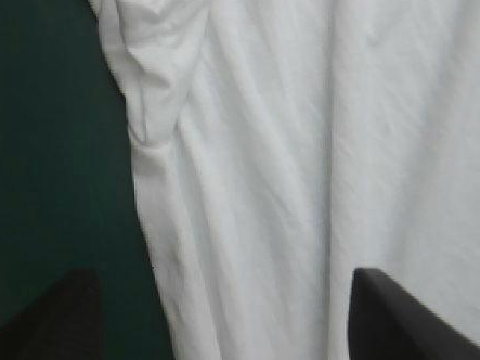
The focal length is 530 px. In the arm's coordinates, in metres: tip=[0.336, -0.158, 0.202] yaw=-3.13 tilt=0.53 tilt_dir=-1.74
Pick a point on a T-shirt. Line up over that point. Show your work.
T-shirt: pixel (350, 99)
Spot straight below the gripper: (201, 280)
Offset right in the picture ≈ 0.072 m
Offset up in the picture ≈ 0.080 m
Picture right, in the arm's axes = (cos(yaw), sin(yaw)) = (cos(-3.13), sin(-3.13)) = (-1.000, -0.012)
Picture up, in the arm's axes = (-sin(yaw), cos(yaw)) = (0.012, -1.000)
Move = offset right · picture right + offset up · picture up = 0.072 · (-1.000, -0.012) + 0.080 · (0.012, -1.000) = (-0.071, -0.081) m
Goal = tip + move = (0.336, -0.158) + (-0.071, -0.081) = (0.265, -0.239) m
Length of the move = √((-0.071)² + (-0.081)²) = 0.108 m
Lined up before moving (within 0.02 m)? 0.108 ≥ 0.02, so no
